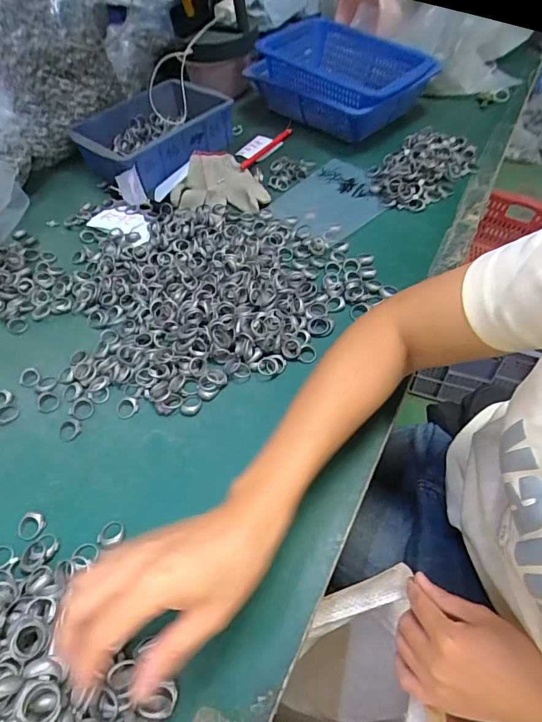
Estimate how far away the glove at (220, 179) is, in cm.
69.5
